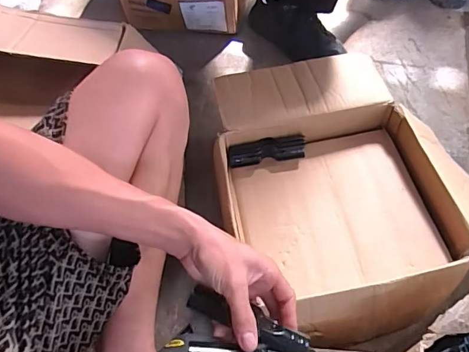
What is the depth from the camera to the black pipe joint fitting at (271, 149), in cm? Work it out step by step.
Edges: (226, 156), (305, 144)
Real size across the line of sight ~ 13.8 cm
Size in pixels = sqrt((305 - 226)**2 + (156 - 144)**2) = 80 px
Focal length ~ 430 px
Distance from the camera = focal length * real size / size in pixels = 430 * 13.8 / 80 = 74.2 cm
